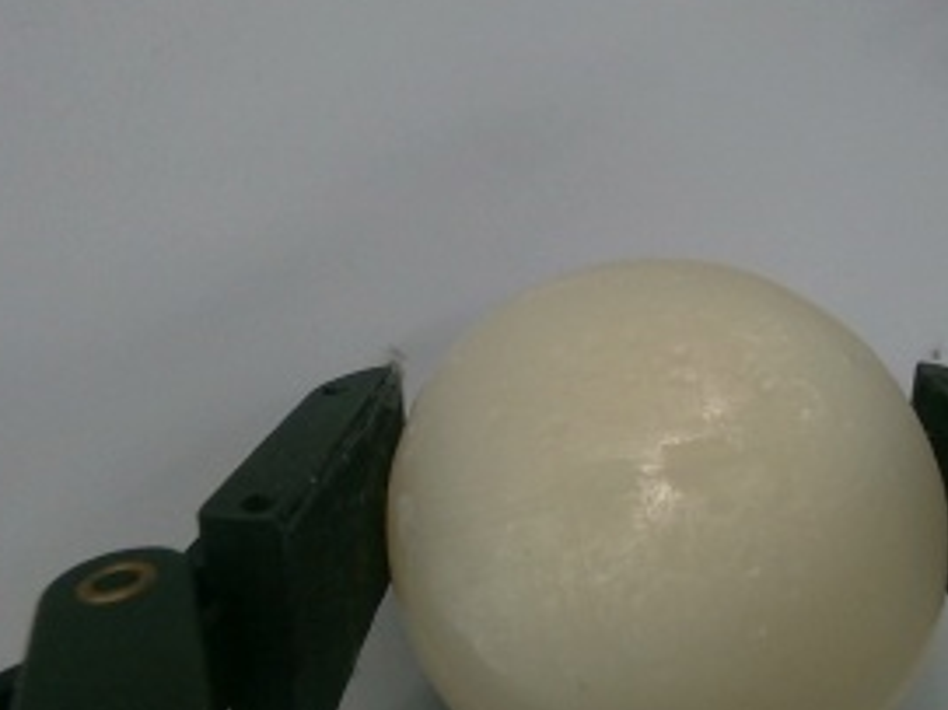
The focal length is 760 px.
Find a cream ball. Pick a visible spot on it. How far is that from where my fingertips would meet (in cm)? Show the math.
Where the fingertips would meet: pixel (642, 421), depth ≈ 11.4 cm
Cream ball: pixel (666, 515), depth ≈ 7.3 cm
Ahead = object depth - fingertip depth = 7.3 - 11.4 = -4.1 cm
Right of the fingertips ≈ -0.1 cm
Down from the fingertips ≈ 0.6 cm
Total distance = √(ahead² + right² + down²) = √((-4.1)² + (-0.1)² + 0.6²) = 4.1 cm
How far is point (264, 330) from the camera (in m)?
0.13
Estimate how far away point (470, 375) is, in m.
0.09
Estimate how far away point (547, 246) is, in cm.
14.5
